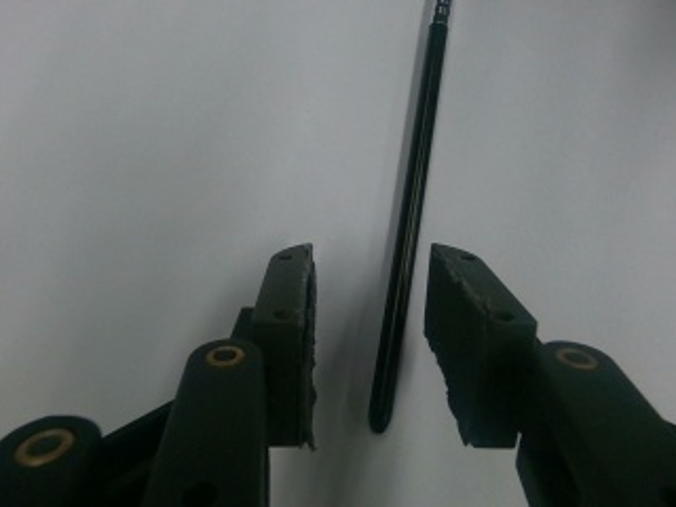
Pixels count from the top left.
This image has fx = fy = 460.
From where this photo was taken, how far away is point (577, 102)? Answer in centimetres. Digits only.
14.3
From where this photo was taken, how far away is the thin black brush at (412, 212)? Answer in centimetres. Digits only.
12.9
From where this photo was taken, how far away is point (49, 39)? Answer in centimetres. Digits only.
13.3
